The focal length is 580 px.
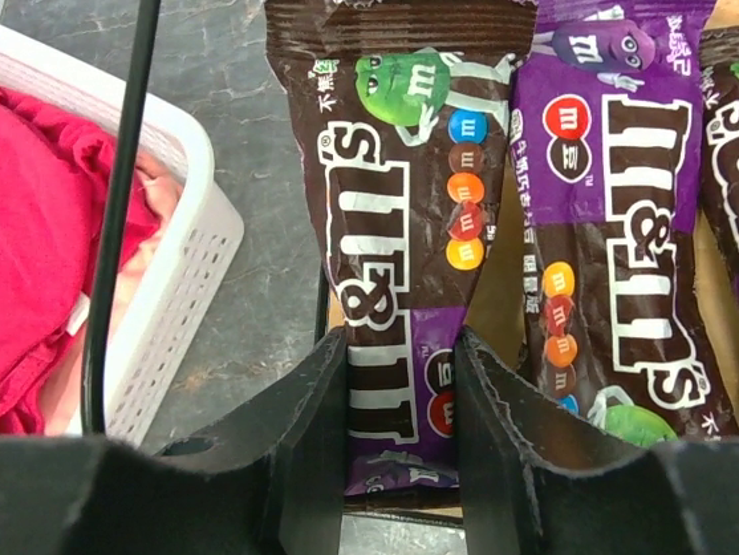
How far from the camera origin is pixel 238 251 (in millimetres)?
387

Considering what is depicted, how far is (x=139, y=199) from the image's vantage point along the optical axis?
35.5 centimetres

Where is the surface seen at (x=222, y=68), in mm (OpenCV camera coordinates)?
(-104, -149, 415)

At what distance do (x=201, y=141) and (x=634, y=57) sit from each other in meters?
0.206

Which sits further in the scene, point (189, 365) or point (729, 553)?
point (189, 365)

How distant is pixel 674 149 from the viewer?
0.420ft

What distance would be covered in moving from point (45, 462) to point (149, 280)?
25.9 cm

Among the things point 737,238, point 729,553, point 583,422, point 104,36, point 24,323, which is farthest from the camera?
point 104,36

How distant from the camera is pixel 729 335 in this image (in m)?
0.137

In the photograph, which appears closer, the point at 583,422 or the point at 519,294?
the point at 583,422

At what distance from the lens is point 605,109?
12.9 centimetres

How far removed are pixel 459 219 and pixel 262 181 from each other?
0.279 m

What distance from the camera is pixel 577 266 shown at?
12.6 centimetres

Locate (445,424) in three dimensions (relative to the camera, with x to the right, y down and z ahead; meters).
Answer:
(0.018, 0.034, 0.131)

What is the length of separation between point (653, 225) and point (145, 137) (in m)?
0.298

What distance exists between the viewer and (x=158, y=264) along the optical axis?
0.278 metres

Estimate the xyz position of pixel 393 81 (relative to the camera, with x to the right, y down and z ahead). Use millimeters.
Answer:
(6, -44, 129)

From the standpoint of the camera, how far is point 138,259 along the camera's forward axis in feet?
1.244

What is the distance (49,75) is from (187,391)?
204mm

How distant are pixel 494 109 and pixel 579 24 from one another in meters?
0.033

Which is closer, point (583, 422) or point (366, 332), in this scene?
point (583, 422)

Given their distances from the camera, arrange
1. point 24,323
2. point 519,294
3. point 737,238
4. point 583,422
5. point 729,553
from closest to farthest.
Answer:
point 729,553 < point 583,422 < point 737,238 < point 519,294 < point 24,323

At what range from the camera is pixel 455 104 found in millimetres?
129
